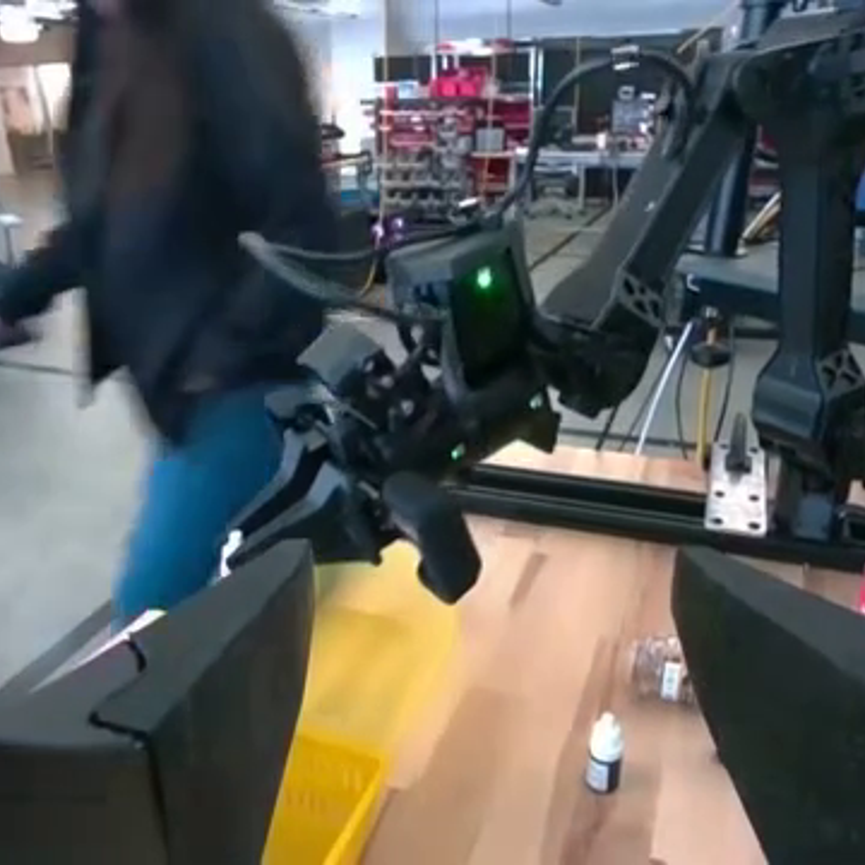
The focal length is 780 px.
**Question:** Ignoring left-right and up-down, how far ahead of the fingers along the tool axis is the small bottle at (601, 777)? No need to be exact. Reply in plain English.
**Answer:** The fingertips would come level with the small bottle at (601, 777) after a forward move of 0.25 m.

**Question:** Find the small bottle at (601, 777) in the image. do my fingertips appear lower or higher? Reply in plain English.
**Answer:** In the image, the fingertips appear higher than the small bottle at (601, 777).

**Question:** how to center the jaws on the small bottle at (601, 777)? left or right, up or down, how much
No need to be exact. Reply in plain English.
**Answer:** Aligning the claw with the small bottle at (601, 777) in the end effector's frame takes 0.09 m to the right and 0.27 m down.

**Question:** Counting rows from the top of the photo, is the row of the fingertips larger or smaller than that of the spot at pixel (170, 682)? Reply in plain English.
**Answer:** The row number is smaller for the fingertips.

